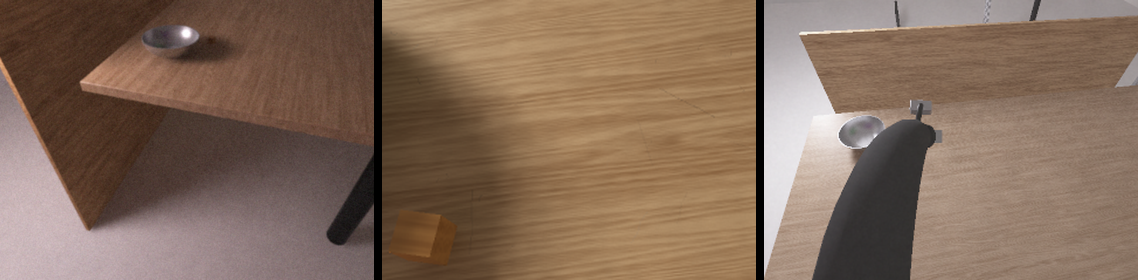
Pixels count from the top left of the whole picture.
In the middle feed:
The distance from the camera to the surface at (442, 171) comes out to 0.315 meters.
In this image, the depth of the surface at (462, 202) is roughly 0.307 meters.
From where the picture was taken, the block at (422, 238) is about 0.284 meters away.
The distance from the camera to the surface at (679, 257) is 0.275 meters.
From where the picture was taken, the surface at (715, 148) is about 0.290 meters away.
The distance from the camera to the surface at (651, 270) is 0.275 meters.
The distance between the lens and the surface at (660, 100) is 0.306 meters.
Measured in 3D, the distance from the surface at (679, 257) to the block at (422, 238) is 0.110 meters.
